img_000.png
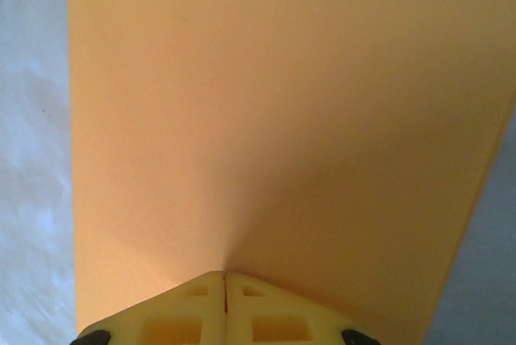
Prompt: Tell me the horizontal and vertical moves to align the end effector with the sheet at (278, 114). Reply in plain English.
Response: Getting the TCP in line with the sheet at (278, 114) takes 0.4 inches right and 1.9 inches up.

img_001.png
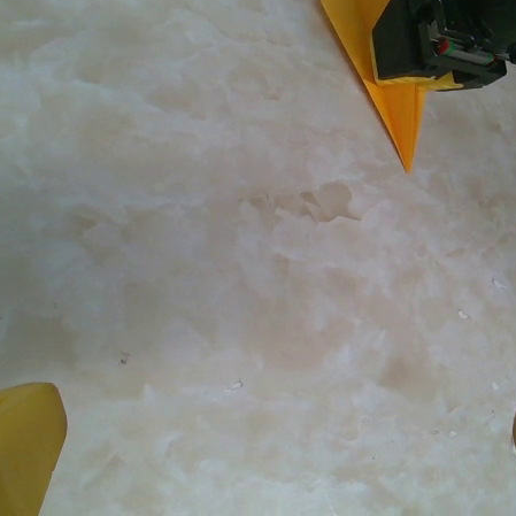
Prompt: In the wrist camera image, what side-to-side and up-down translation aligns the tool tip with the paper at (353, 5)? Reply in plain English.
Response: Before approaching the paper at (353, 5), the arm must first move 1.9 inches right and 3.4 inches up.

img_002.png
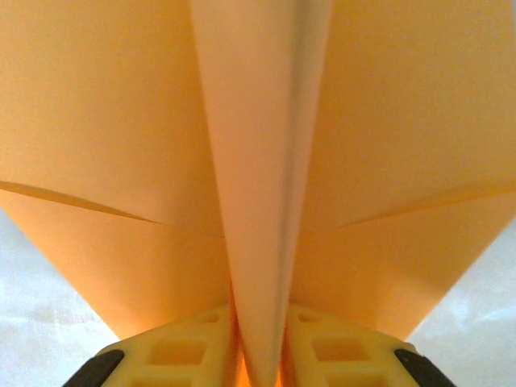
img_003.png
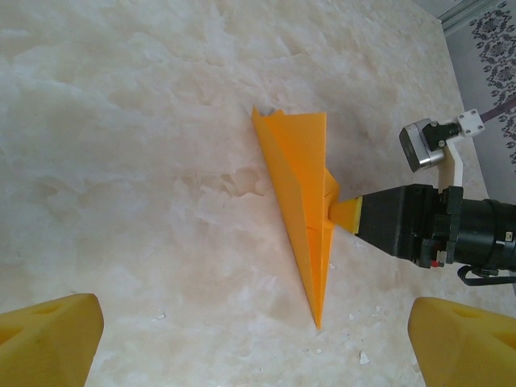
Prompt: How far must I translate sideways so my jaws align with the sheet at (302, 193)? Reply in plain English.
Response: Relative to the jaws, the side-to-side position of the sheet at (302, 193) is 1.6 inches right.

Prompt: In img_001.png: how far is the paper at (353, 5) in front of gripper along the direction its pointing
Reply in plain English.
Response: The forward distance from the fingertips along the approach axis to the paper at (353, 5) is 12.7 inches.

